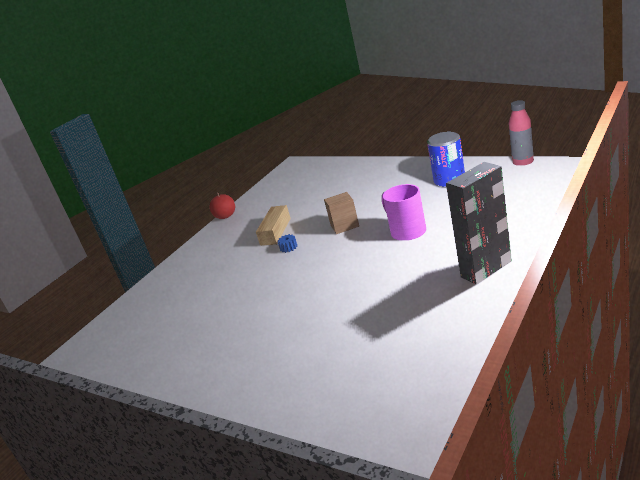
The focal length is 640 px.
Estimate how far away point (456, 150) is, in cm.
143.5
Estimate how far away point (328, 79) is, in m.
5.35
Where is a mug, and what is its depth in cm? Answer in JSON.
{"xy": [404, 212], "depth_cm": 128.6}
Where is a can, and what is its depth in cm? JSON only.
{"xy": [445, 157], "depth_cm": 143.7}
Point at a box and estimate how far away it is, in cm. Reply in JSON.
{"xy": [479, 221], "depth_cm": 108.5}
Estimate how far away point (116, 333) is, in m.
1.28
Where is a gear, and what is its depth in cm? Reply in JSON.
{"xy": [287, 243], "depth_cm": 138.3}
